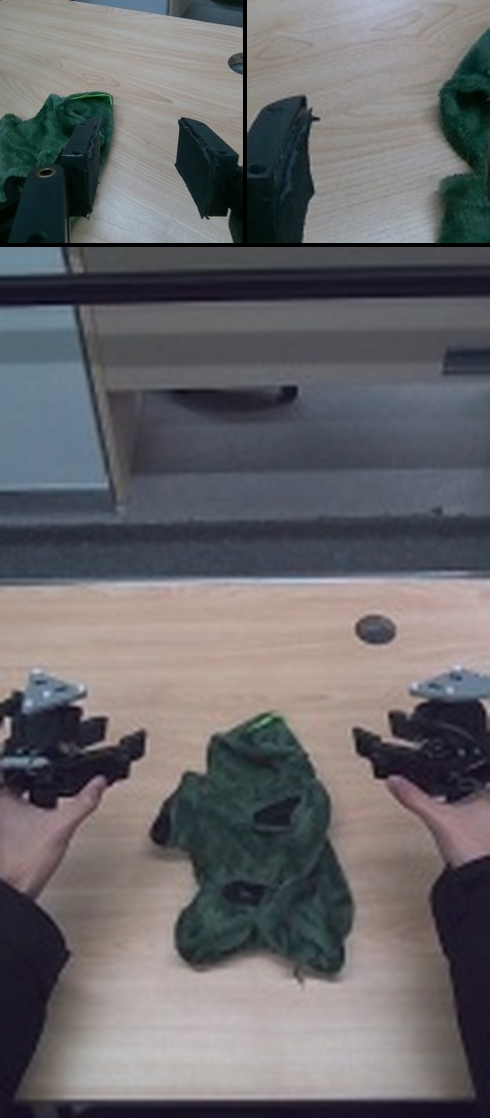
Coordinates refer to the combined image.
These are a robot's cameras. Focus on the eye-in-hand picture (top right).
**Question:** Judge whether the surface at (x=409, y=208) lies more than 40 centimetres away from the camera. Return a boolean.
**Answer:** False

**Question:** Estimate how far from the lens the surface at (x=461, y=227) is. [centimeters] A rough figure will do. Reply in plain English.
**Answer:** The picture puts the surface at (x=461, y=227) at a depth of 19 centimetres.

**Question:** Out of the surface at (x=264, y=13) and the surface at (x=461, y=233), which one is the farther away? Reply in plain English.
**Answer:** Between the surface at (x=264, y=13) and the surface at (x=461, y=233), the one lying at greater depth is the surface at (x=264, y=13).

